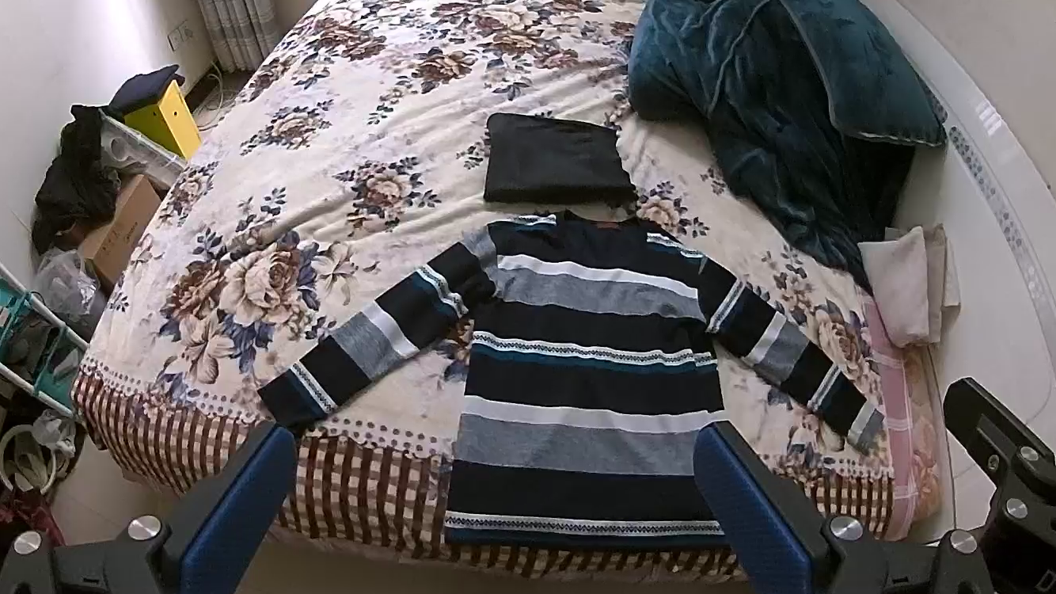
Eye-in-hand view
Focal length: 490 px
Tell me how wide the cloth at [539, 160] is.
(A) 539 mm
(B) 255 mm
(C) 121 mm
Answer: B
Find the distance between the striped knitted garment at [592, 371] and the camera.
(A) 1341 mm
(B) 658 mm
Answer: B
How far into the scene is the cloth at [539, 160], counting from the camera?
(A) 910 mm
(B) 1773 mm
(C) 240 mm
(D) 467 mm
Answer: A
